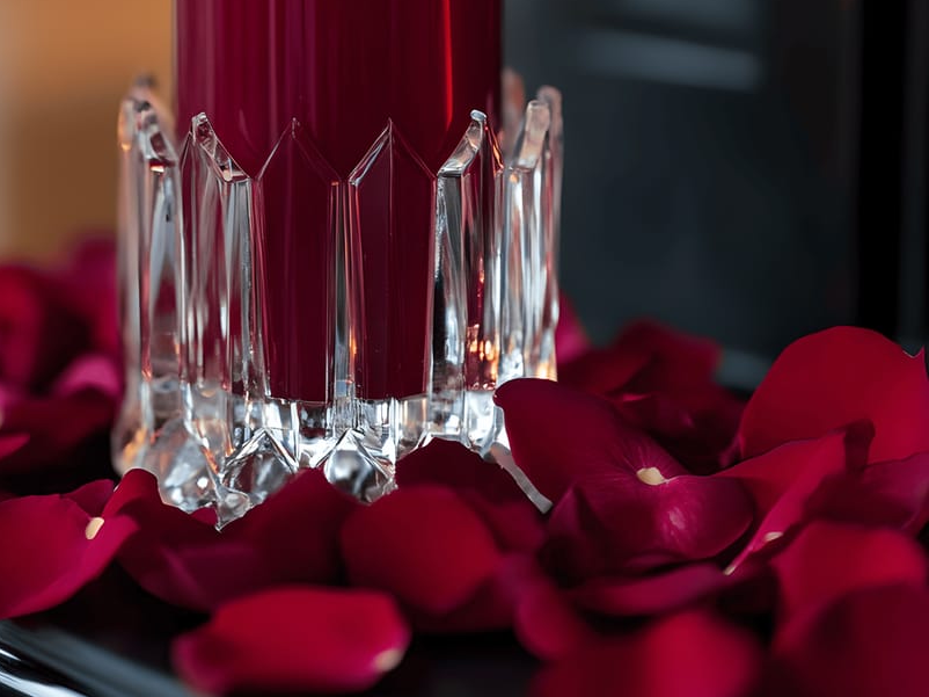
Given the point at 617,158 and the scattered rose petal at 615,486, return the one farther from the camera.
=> The point at 617,158
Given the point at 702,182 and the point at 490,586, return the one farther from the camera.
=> The point at 702,182
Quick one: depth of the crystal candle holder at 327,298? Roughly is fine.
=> 0.56 m
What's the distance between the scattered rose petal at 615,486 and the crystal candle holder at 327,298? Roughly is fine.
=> 0.07 m
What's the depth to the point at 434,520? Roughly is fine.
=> 0.52 m
